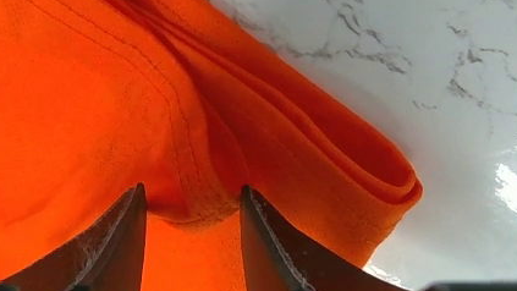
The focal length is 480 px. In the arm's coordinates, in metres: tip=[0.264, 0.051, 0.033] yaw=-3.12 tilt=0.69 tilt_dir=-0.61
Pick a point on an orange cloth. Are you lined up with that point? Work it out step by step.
Orange cloth: pixel (91, 80)
Going straight down, the gripper lands at: (201, 191)
Offset right in the picture ≈ -0.049 m
Offset up in the picture ≈ 0.026 m
Picture right, in the arm's axes = (cos(yaw), sin(yaw)) = (cos(-3.12), sin(-3.12)) = (-1.000, -0.022)
Picture up, in the arm's axes = (-sin(yaw), cos(yaw)) = (0.022, -1.000)
Move = offset right × picture right + offset up × picture up = -0.049 × (-1.000, -0.022) + 0.026 × (0.022, -1.000) = (0.050, -0.025) m
Goal = tip + move = (0.264, 0.051) + (0.050, -0.025) = (0.314, 0.026) m
Distance to move = √(0.050² + (-0.025)²) = 0.056 m
Lined up (within 0.02 m)? 0.056 ≥ 0.02, so no
